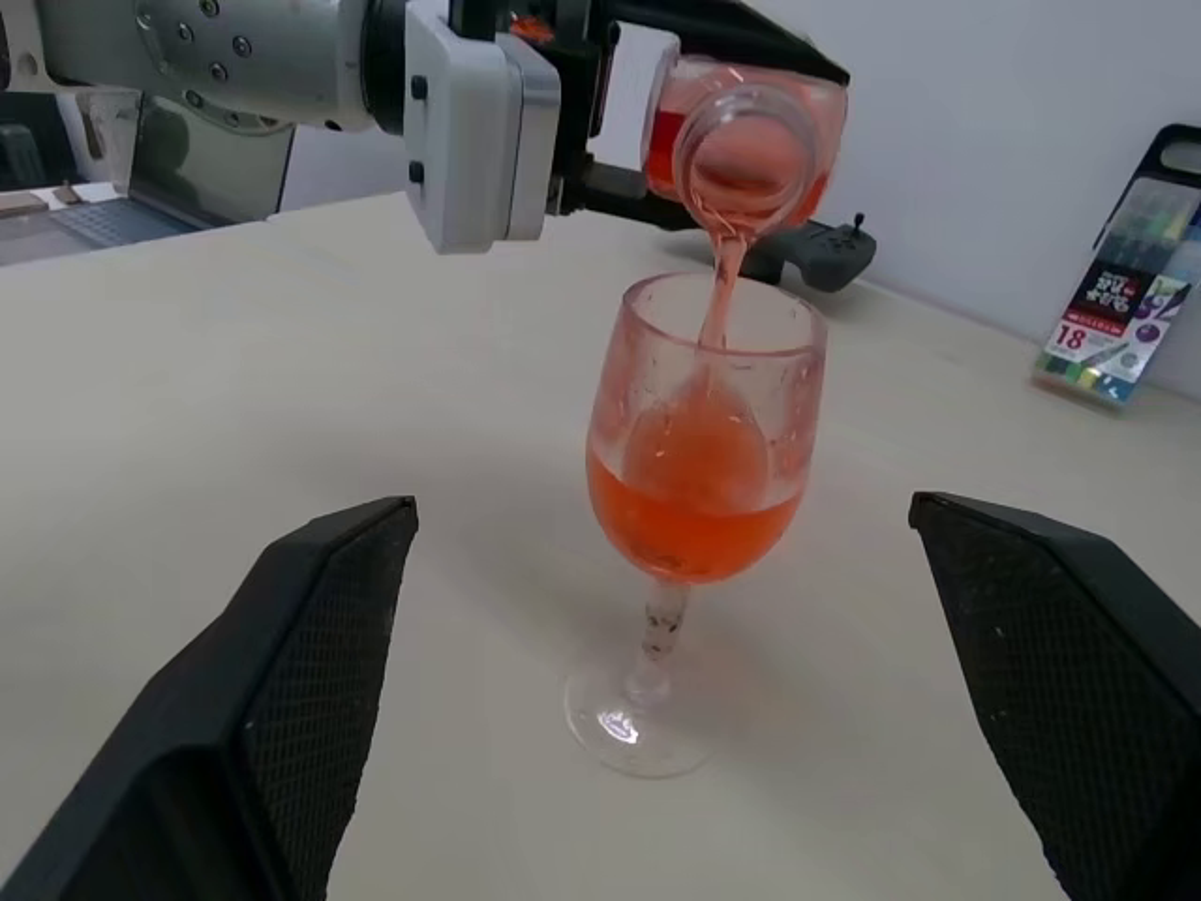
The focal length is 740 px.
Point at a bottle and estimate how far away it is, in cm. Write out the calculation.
Location: (715, 117)
Opposite edges: (643, 134), (835, 163)
Size in the image = √((835 − 643)² + (163 − 134)²) = 194 px
True size ≈ 5.7 cm
Depth = focal length × true size ÷ size in the image = 740 × 5.7 ÷ 194 = 21.7 cm
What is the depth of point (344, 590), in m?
0.077
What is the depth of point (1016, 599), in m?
0.080
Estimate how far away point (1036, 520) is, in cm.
8.4
